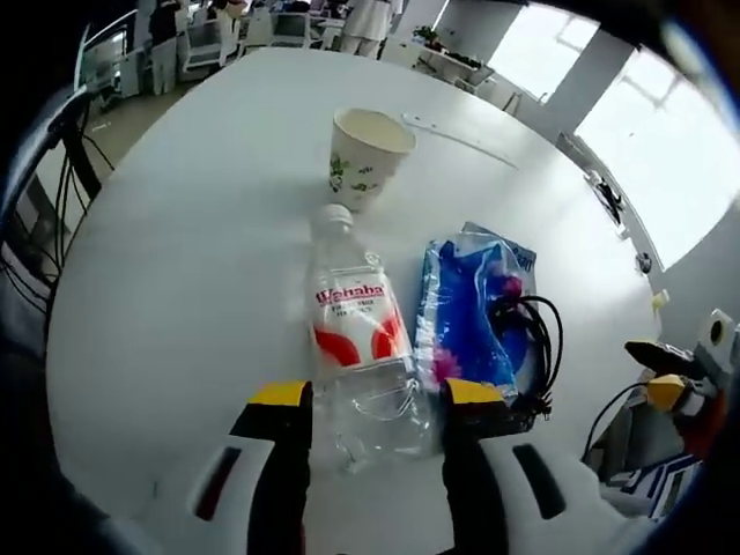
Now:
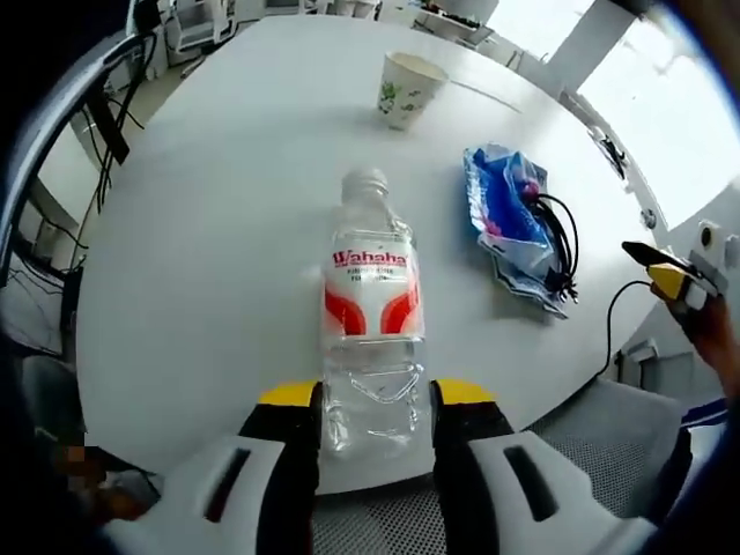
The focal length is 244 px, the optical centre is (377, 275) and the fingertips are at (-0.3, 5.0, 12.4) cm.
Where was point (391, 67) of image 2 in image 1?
[339, 137]
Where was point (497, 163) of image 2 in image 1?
[470, 259]
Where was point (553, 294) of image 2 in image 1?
[518, 418]
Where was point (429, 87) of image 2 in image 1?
[385, 161]
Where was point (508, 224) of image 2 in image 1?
[468, 350]
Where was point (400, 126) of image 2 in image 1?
[354, 207]
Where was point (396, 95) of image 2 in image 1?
[343, 171]
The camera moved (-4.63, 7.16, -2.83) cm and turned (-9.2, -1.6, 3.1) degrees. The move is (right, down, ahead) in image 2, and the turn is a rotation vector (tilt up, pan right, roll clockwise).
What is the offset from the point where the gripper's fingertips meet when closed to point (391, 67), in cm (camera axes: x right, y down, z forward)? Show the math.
Match in image 1: (339, 137)
Lens distortion: too large to triangulate
Depth ≈ 17.4 cm
Right of the camera ≈ 1.4 cm
Down from the camera ≈ -20.4 cm
From the fingertips = (right, down, depth) - fingertips = (1.4, -20.4, 17.4) - (-0.3, 5.0, 12.4) = (1.7, -25.4, 5.0) cm
Between the fingers? no
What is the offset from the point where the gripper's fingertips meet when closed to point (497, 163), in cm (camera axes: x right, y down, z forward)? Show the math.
Match in image 1: (470, 259)
Lens distortion: too large to triangulate
Depth ≈ 21.9 cm
Right of the camera ≈ 13.0 cm
Down from the camera ≈ -12.0 cm
From the fingertips = (right, down, depth) - fingertips = (13.0, -12.0, 21.9) - (-0.3, 5.0, 12.4) = (13.3, -17.0, 9.5) cm
Between the fingers? no
